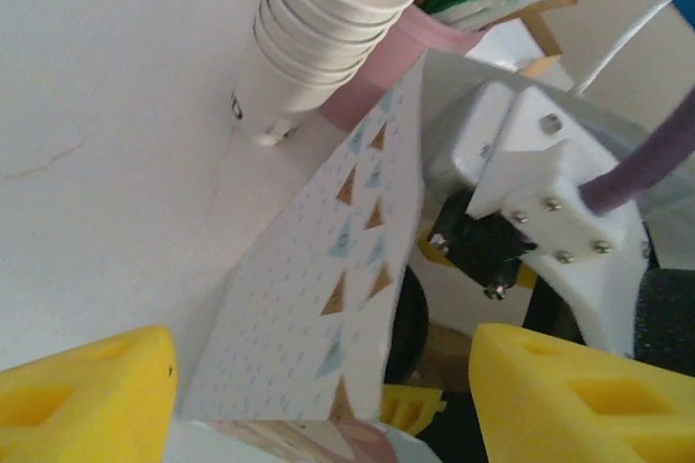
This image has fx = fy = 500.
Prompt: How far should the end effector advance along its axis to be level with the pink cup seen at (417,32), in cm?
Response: 31.3 cm

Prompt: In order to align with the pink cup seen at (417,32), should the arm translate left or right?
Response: Right

